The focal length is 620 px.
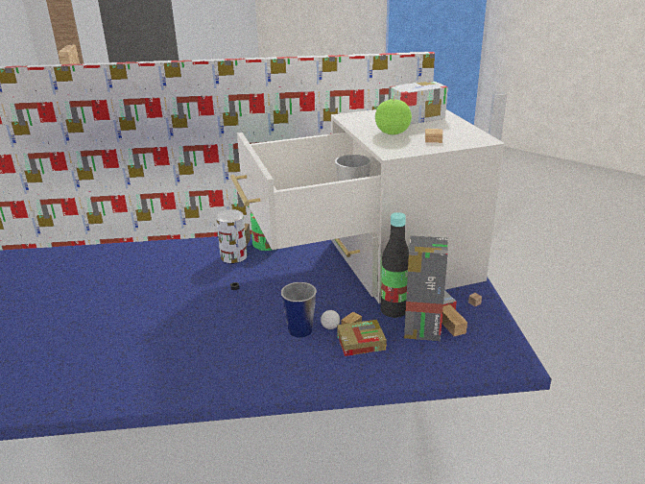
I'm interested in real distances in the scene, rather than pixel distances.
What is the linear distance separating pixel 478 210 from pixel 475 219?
0.021m

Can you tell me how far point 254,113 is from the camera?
1879 millimetres

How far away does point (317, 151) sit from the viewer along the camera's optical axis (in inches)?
58.68

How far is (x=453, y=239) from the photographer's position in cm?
136.9

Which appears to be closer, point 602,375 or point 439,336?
point 439,336

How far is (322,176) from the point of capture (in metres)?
1.526

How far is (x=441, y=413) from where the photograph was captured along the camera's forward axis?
2.347m

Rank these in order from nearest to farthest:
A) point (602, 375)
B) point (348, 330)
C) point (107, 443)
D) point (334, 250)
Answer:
point (348, 330)
point (334, 250)
point (107, 443)
point (602, 375)

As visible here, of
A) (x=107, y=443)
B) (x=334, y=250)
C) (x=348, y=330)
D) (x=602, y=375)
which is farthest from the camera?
(x=602, y=375)

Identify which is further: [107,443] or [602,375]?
[602,375]

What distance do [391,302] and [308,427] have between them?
3.757 ft

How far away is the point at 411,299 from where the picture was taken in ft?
4.015

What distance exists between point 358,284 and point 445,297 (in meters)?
0.214

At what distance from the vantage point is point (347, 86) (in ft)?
6.124

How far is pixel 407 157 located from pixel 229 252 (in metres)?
0.530

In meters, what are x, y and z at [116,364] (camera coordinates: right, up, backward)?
(-0.402, -0.239, -1.223)

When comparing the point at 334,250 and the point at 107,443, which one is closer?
the point at 334,250

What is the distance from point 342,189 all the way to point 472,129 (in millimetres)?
360

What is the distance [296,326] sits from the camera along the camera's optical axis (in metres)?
1.266

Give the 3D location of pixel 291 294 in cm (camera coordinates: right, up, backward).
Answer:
(-6.4, -10.9, -129.2)

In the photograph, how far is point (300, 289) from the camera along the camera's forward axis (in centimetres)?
129.3

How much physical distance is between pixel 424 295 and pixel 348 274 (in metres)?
0.315

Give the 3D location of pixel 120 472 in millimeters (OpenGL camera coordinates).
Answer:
(-691, -790, -2142)
